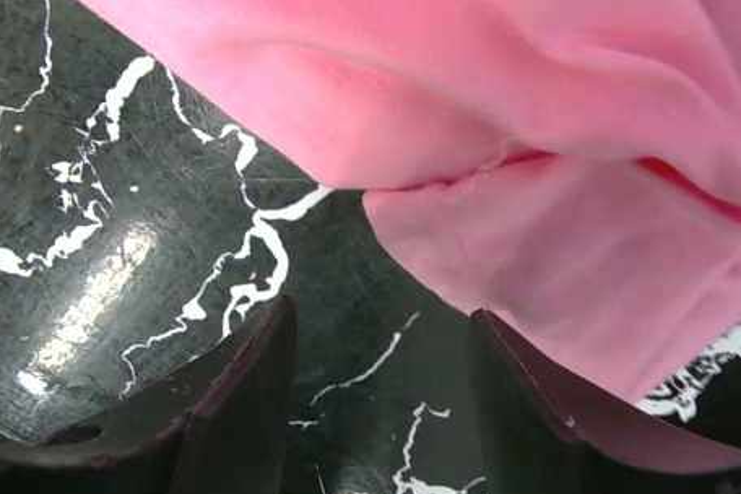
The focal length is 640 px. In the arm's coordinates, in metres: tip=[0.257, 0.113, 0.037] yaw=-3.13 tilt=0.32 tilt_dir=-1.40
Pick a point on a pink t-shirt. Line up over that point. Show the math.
Pink t-shirt: at (598, 65)
Where the gripper would land: (383, 248)
Offset right in the image ≈ 0.042 m
Offset up in the image ≈ 0.060 m
Image right, in the arm's axes = (cos(yaw), sin(yaw)) = (cos(-3.13), sin(-3.13)) = (-1.000, -0.012)
Image up, in the arm's axes = (-sin(yaw), cos(yaw)) = (0.012, -1.000)
Move = offset right * image right + offset up * image up = 0.042 * (-1.000, -0.012) + 0.060 * (0.012, -1.000) = (-0.041, -0.061) m
Goal = tip + move = (0.257, 0.113) + (-0.041, -0.061) = (0.216, 0.052) m
Distance to move = sqrt((-0.041)^2 + (-0.061)^2) = 0.073 m
Already lined up (within 0.02 m)? 0.073 >= 0.02, so no
